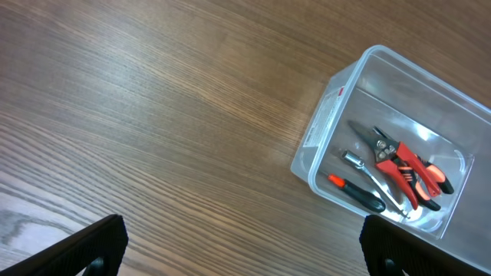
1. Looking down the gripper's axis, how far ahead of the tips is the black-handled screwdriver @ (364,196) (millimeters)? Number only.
218
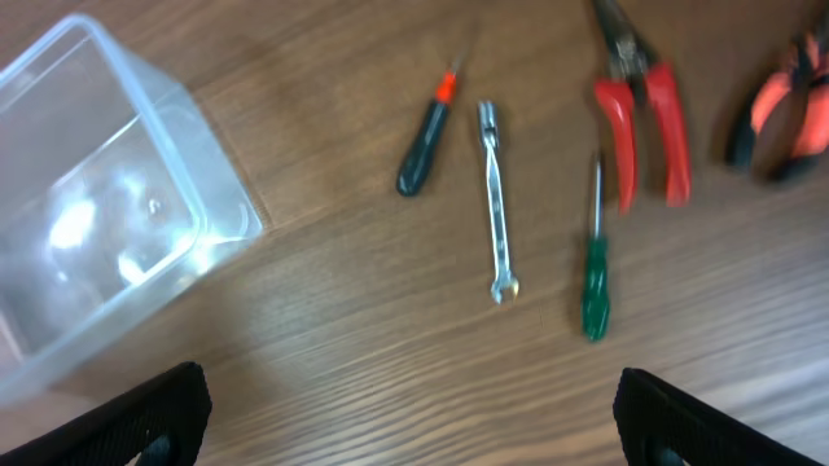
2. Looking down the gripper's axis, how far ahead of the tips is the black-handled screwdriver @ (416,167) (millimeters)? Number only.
236
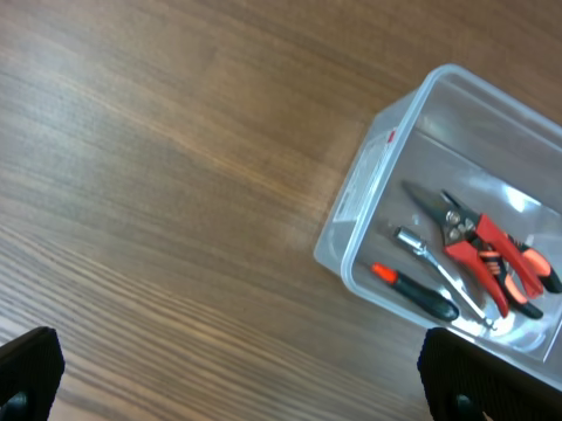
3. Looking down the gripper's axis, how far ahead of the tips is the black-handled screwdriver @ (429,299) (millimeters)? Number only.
218
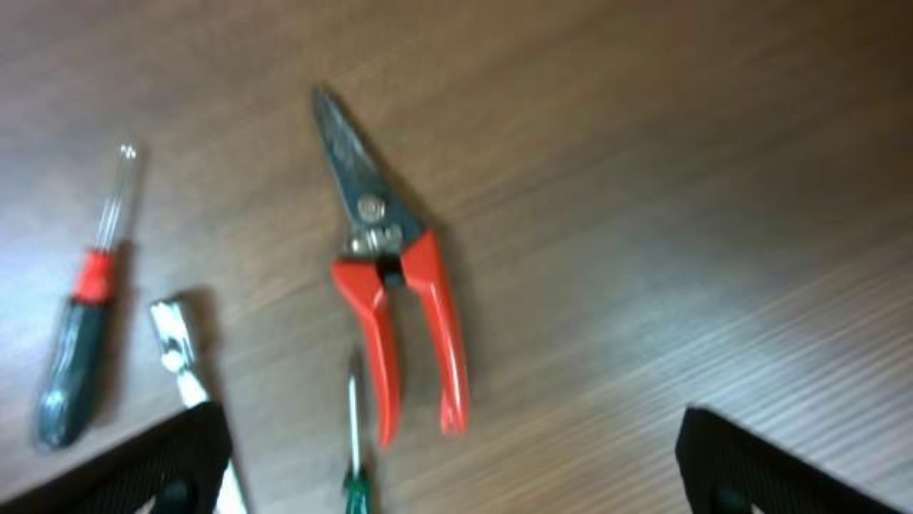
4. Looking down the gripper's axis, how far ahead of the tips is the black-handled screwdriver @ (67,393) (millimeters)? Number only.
94
